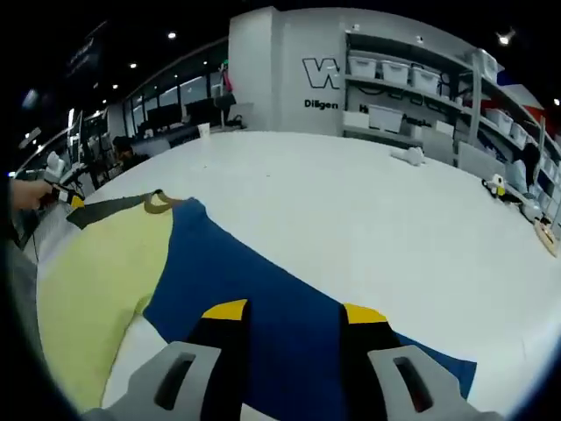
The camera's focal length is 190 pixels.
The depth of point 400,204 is 0.30 metres.
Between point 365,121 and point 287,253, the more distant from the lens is point 365,121.
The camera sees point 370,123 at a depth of 1.70 metres.
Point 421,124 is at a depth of 1.73 metres.
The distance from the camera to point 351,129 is 1.67 metres.
